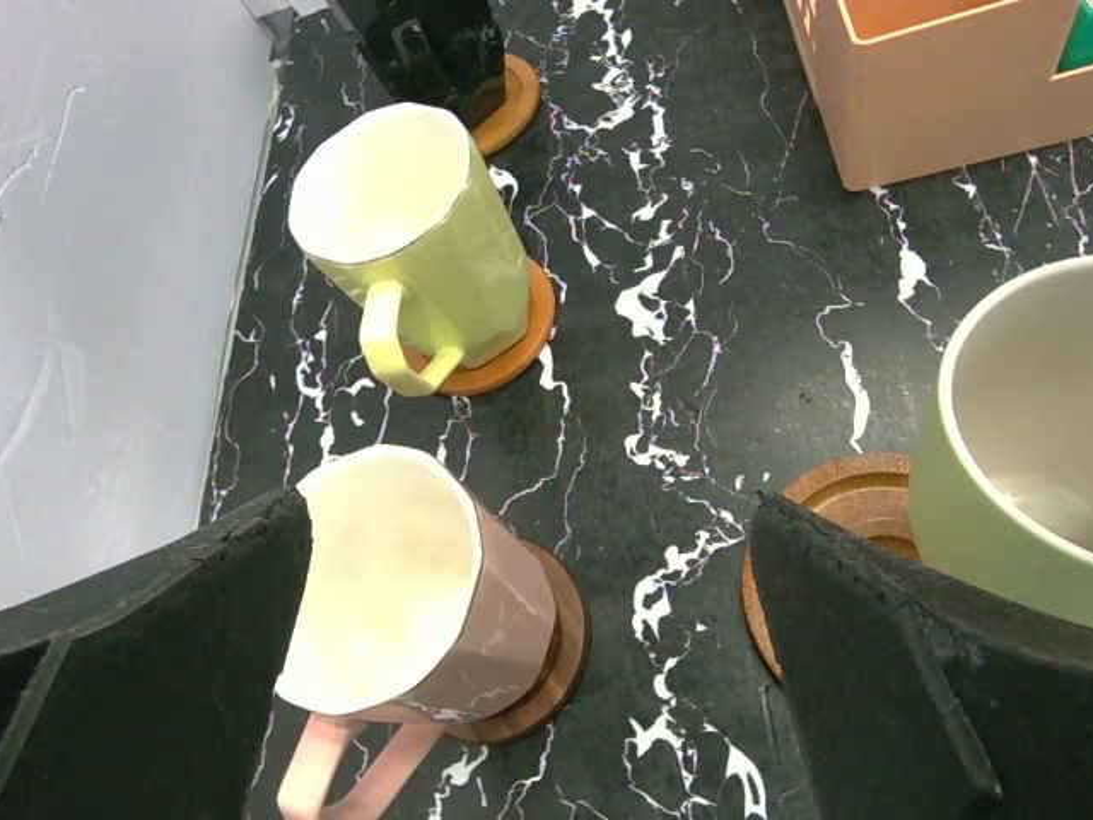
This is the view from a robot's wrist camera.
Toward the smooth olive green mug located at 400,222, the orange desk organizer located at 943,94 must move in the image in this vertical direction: down.
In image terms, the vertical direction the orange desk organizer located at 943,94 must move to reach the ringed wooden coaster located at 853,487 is down.
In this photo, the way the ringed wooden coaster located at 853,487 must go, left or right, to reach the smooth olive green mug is left.
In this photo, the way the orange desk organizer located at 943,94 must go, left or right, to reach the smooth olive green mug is left.
